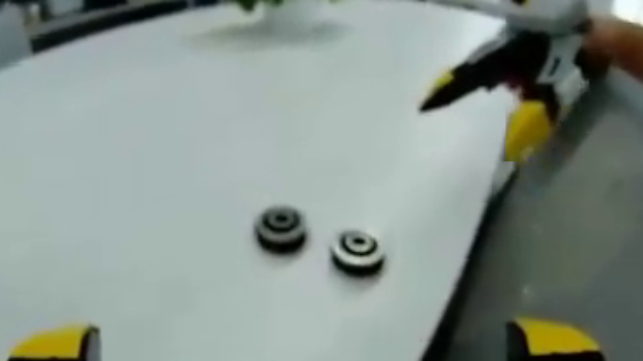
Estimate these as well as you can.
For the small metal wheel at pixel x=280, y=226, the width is 4.0 cm.
